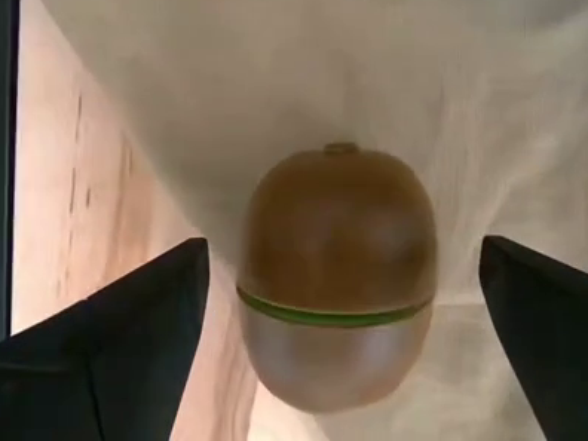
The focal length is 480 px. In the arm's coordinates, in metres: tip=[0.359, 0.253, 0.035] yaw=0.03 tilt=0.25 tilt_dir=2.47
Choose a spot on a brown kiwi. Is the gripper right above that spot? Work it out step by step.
Brown kiwi: at (336, 284)
Where the gripper would land: (352, 258)
Offset right in the image ≈ -0.003 m
Offset up in the image ≈ -0.004 m
Image right, in the arm's axes = (cos(yaw), sin(yaw)) = (cos(0.03), sin(0.03)) = (1.000, 0.030)
Image up, in the arm's axes = (-sin(yaw), cos(yaw)) = (-0.030, 1.000)
Move = offset right × image right + offset up × image up = -0.003 × (1.000, 0.030) + (-0.004) × (-0.030, 1.000) = (-0.003, -0.004) m
Goal = tip + move = (0.359, 0.253) + (-0.003, -0.004) = (0.356, 0.249) m
Length of the move = √((-0.003)² + (-0.004)²) = 0.005 m
Lined up (within 0.02 m)? 0.005 < 0.02, so yes
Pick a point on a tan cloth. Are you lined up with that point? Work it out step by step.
Tan cloth: at (505, 49)
Where the gripper would land: (352, 258)
Offset right in the image ≈ 0.034 m
Offset up in the image ≈ 0.047 m
Image right, in the arm's axes = (cos(yaw), sin(yaw)) = (cos(0.03), sin(0.03)) = (1.000, 0.030)
Image up, in the arm's axes = (-sin(yaw), cos(yaw)) = (-0.030, 1.000)
Move = offset right × image right + offset up × image up = 0.034 × (1.000, 0.030) + 0.047 × (-0.030, 1.000) = (0.033, 0.048) m
Goal = tip + move = (0.359, 0.253) + (0.033, 0.048) = (0.392, 0.301) m
Length of the move = √(0.033² + 0.048²) = 0.058 m
Lined up (within 0.02 m)? 0.058 ≥ 0.02, so no
